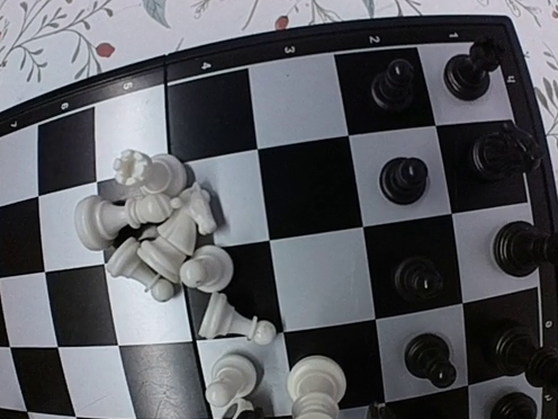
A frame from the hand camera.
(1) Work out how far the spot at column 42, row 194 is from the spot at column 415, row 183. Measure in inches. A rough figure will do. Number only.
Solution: 6
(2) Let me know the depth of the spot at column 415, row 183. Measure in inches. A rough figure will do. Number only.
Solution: 4
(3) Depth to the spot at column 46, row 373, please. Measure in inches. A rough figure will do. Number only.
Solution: 5
